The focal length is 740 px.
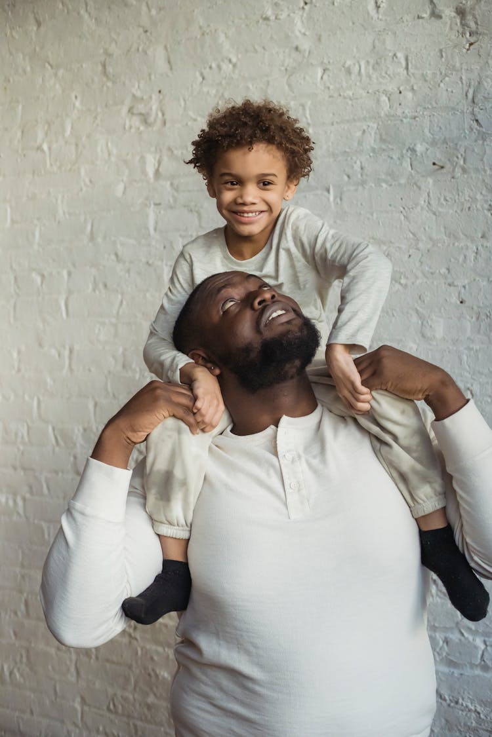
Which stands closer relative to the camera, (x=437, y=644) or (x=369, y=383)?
(x=369, y=383)

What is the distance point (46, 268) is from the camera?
2926 millimetres

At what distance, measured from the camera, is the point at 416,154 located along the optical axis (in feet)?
7.55

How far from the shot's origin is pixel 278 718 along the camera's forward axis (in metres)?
1.33

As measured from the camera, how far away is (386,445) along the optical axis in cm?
145

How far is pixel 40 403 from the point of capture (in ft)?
9.58

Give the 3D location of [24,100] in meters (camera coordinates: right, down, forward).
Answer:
(-0.89, -1.08, 2.96)

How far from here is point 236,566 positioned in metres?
1.38

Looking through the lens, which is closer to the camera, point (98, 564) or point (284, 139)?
point (98, 564)

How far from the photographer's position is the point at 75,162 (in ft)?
9.41

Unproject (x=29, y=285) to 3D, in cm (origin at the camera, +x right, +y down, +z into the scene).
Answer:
(-87, -33, 297)

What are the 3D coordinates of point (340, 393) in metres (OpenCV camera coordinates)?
(0.18, 0.05, 1.44)

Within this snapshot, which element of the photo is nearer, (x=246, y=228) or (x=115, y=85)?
(x=246, y=228)

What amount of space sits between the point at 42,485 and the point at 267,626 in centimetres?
177

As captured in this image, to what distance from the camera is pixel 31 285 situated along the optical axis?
2.96 meters

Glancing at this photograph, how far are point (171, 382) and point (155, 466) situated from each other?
0.60 feet

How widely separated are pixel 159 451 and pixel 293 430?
0.90ft

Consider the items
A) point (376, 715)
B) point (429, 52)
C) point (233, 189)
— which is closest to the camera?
point (376, 715)

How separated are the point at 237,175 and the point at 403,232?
84cm

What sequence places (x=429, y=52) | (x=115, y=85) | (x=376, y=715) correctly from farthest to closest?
(x=115, y=85) > (x=429, y=52) > (x=376, y=715)

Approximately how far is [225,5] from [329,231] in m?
1.33

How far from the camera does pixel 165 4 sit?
268cm

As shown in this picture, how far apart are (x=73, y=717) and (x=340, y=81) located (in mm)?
2598
